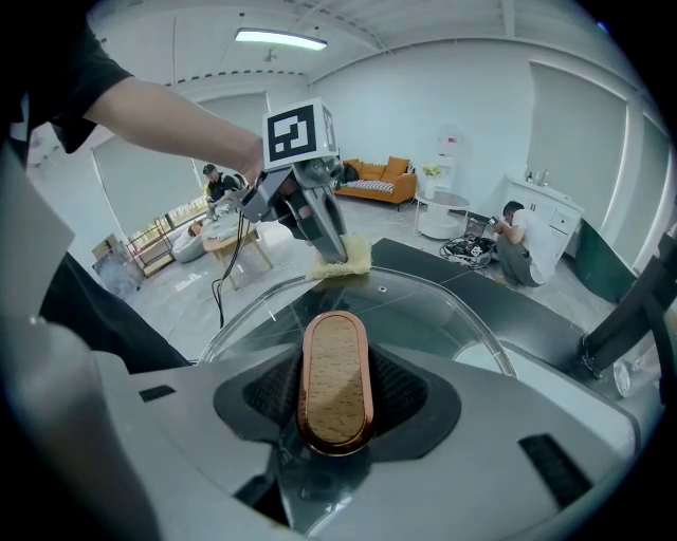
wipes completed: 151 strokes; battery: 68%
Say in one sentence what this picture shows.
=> A wide fisheye view from a gripper holding an oblong, copper-rimmed object over a glass lid, while a person's arm works a second gripper holding a yellowish sponge-like pad.
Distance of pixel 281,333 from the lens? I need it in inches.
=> 6.6 inches
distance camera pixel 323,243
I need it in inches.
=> 7.4 inches
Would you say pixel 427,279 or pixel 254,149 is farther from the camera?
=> pixel 427,279
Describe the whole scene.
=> In the foreground, a gripper holds an oblong object with a copper-coloured rim near a clear glass lid, and another gripper holding a pale yellow pad reaches in from the left. Behind them is a bright room with pale walls, an orange sofa, a small round white table and a white cabinet. One person is sitting at a table on the left and another is crouching on the right.
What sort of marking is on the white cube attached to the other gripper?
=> A black-and-white square marker pattern
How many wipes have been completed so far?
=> 151 strokes have been completed.
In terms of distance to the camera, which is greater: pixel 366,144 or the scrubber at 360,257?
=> pixel 366,144
